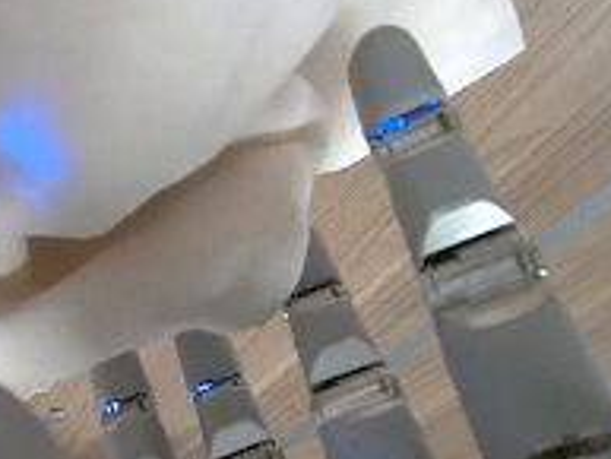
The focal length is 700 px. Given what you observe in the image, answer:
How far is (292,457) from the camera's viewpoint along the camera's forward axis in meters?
0.633

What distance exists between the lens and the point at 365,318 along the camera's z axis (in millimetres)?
493

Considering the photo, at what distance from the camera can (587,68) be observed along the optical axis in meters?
0.397

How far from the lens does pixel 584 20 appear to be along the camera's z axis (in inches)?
14.81

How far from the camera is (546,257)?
0.506 m
